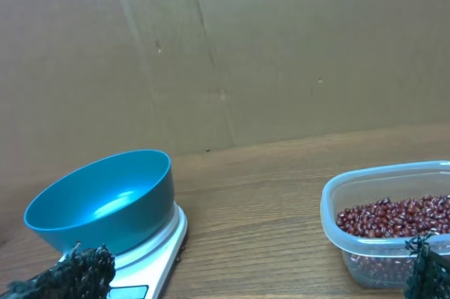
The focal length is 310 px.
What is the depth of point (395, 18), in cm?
51.1
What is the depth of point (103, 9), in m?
0.56
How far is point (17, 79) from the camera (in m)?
0.65
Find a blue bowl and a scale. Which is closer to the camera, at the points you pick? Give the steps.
Blue bowl: pixel (106, 186), depth ≈ 43.5 cm
Scale: pixel (146, 263), depth ≈ 34.4 cm
Depths: 34.4 < 43.5
Closer to the camera: scale
